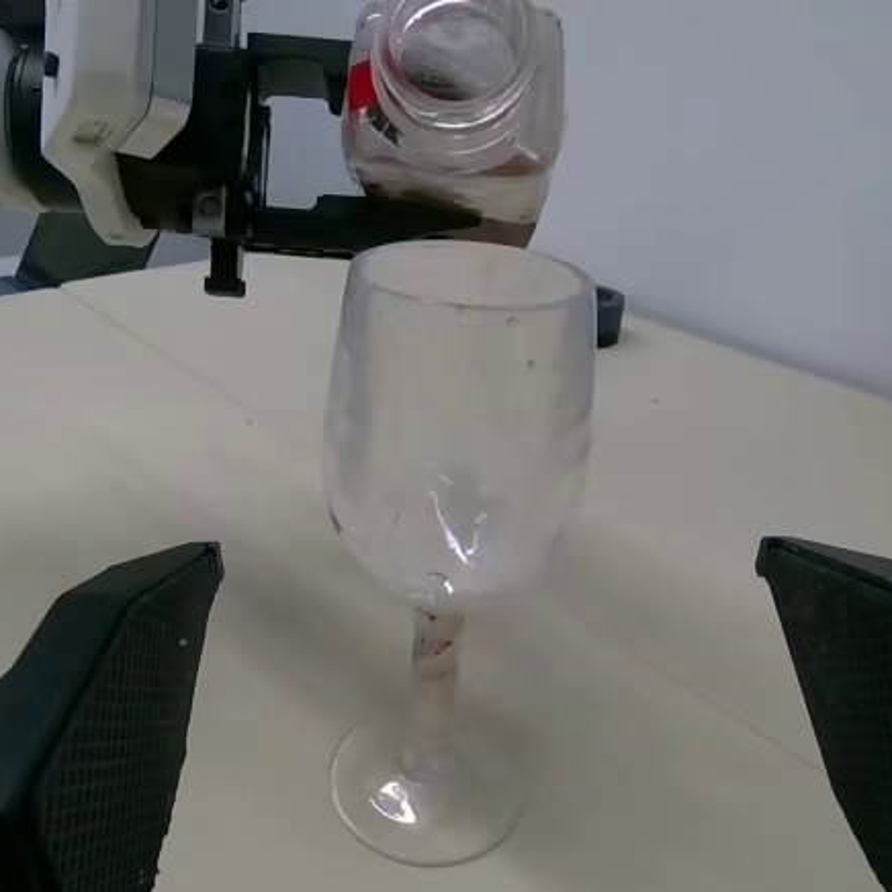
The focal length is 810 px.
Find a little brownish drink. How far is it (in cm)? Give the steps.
Location: (483, 181)
Endpoints: (346, 96), (563, 128)
Span in the image = √((563 - 346)² + (128 - 96)²) = 219 px
Actual span ≈ 6.1 cm
Depth = focal length × actual span / span in the image = 810 × 6.1 / 219 = 22.6 cm
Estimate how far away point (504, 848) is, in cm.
25.8
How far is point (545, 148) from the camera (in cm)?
22.6
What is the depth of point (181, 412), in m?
0.52
